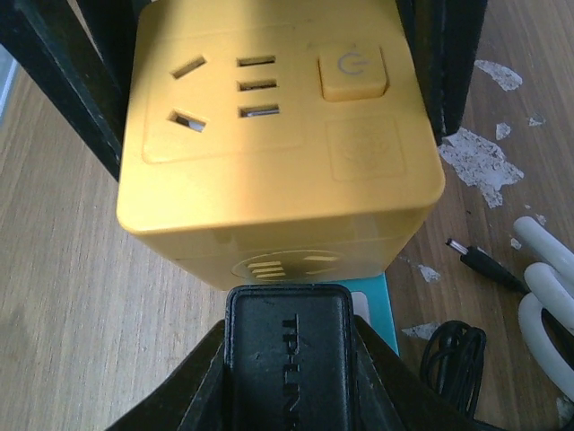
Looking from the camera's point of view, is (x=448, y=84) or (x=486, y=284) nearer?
(x=448, y=84)

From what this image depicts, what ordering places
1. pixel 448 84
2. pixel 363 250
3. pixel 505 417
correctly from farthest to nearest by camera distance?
pixel 505 417
pixel 363 250
pixel 448 84

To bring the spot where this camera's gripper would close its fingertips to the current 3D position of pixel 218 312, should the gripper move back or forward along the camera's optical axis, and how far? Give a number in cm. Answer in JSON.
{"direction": "forward", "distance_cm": 5.5}

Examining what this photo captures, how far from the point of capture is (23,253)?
0.534 feet

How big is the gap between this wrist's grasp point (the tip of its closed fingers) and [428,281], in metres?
0.082

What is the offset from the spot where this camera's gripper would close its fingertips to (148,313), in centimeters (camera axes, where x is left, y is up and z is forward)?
(6.1, -0.9, 5.5)

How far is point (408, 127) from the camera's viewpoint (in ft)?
0.212

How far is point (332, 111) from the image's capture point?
0.068 metres

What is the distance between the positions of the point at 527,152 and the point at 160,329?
0.624 ft

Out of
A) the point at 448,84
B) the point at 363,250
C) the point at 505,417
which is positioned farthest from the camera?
the point at 505,417

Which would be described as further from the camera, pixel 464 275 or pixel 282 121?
pixel 464 275

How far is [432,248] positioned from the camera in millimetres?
156

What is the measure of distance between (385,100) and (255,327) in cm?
5.1

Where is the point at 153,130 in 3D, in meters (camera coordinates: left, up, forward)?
(0.027, 0.017, 0.069)

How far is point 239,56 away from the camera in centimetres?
7.4

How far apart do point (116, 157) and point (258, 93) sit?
0.032 metres

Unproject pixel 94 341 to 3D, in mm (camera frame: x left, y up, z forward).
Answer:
(83, -53, 148)

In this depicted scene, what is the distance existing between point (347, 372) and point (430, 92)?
0.054 m

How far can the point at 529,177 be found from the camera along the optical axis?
0.543ft

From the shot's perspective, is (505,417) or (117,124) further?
(505,417)

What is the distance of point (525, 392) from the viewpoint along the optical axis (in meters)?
0.135

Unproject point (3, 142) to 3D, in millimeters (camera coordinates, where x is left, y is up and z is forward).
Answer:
(151, 40, 184)

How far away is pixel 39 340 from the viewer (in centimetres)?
14.9

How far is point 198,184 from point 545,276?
4.53 inches

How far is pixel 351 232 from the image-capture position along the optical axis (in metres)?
0.069

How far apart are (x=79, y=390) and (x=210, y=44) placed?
144mm

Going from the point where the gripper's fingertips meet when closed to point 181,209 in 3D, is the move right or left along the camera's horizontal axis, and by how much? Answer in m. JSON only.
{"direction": "left", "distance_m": 0.019}
